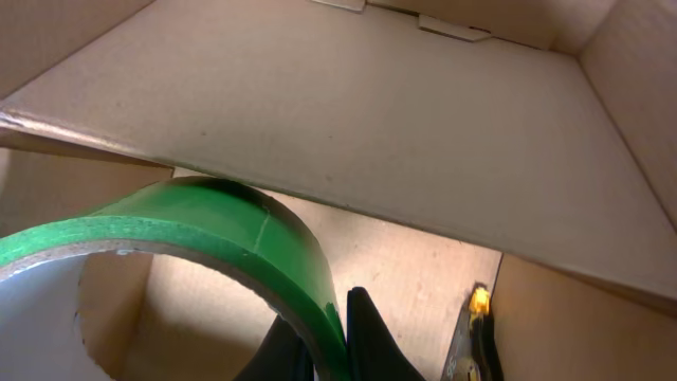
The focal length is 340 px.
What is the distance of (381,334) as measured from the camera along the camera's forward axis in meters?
0.068

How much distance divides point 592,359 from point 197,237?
132 millimetres

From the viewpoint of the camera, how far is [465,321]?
0.173m

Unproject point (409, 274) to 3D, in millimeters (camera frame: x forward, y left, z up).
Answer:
(174, -38, -44)

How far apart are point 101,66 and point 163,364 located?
15.7 centimetres

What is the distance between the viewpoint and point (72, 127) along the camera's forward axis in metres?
0.085

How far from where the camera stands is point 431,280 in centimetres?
17.4

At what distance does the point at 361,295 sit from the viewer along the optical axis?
0.288 ft

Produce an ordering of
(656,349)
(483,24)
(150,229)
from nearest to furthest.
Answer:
(150,229) → (656,349) → (483,24)

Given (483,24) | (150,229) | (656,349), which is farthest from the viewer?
(483,24)

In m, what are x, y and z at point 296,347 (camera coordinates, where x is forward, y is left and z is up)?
(0.064, 0.007, -0.030)

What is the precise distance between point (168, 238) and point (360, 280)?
124mm

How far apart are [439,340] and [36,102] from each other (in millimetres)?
186

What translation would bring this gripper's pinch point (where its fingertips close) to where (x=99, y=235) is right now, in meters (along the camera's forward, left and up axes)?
(-0.029, 0.046, 0.026)

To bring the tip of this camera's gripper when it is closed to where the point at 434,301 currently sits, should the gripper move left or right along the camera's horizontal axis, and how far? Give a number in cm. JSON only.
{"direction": "right", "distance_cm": 5.1}

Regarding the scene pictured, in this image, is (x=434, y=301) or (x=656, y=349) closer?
(x=656, y=349)

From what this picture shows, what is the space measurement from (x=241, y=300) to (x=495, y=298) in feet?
0.430

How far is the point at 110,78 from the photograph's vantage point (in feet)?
0.329

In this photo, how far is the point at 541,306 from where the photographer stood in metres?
0.139

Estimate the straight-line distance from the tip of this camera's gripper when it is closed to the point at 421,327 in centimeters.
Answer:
9.8

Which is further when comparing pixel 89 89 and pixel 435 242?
pixel 435 242

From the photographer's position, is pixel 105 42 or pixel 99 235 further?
pixel 105 42

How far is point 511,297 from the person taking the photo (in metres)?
0.161

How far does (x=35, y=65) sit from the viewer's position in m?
0.095

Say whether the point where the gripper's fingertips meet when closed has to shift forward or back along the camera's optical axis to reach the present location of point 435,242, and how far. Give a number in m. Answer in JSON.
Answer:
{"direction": "forward", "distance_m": 0.079}

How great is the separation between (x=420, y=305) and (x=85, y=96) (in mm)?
162

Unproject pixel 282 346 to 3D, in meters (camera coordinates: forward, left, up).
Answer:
(0.064, 0.010, -0.029)
